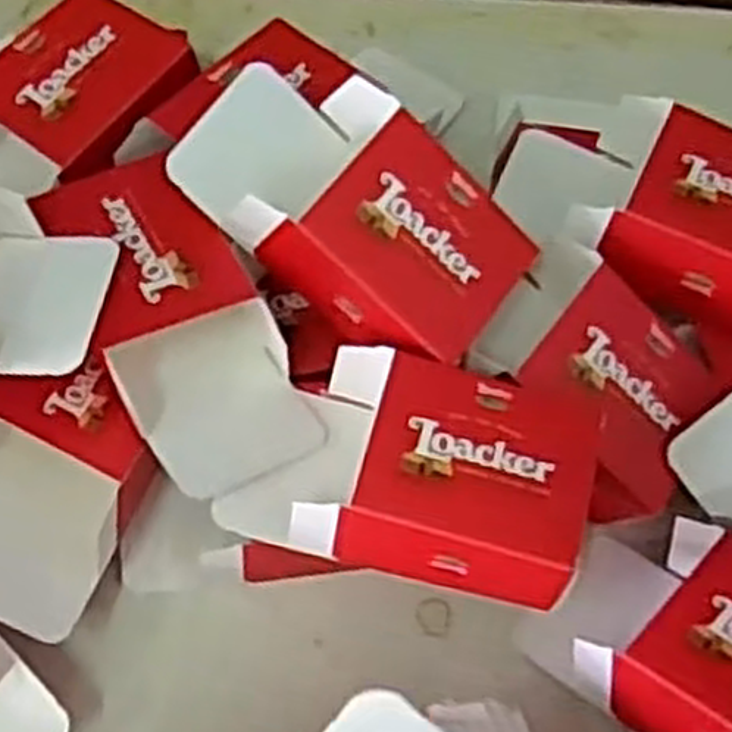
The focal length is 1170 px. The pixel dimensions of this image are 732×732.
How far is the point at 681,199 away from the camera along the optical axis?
596 mm

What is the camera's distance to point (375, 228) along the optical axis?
21.32 inches

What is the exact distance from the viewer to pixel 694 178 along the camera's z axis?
1.966 ft

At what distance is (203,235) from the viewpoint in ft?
1.822

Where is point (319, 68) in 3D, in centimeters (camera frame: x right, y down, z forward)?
(-2.5, -15.6, 61.2)

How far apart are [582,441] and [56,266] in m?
0.250

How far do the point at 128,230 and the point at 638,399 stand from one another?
260 mm

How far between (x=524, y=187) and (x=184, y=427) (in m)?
0.221

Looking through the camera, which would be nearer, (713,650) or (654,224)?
(713,650)

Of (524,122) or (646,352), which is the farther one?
(524,122)

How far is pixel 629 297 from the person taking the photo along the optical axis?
58.6 centimetres

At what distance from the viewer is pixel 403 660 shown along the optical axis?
579 millimetres

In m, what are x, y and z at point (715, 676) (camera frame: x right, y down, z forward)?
(0.148, 0.132, 0.513)

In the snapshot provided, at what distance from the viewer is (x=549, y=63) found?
0.769m

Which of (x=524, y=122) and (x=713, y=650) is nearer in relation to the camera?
(x=713, y=650)

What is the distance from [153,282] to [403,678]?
0.747 ft

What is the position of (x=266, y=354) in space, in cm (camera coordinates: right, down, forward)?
(-5.0, -0.5, 58.0)

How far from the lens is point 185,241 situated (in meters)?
0.554

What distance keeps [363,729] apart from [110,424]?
0.289 meters

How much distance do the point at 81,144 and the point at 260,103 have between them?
0.309 ft

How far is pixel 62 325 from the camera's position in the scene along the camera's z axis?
50.9 cm

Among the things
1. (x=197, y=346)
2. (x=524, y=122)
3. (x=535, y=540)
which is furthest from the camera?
(x=524, y=122)

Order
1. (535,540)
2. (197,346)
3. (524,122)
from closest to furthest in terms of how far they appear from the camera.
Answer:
1. (535,540)
2. (197,346)
3. (524,122)
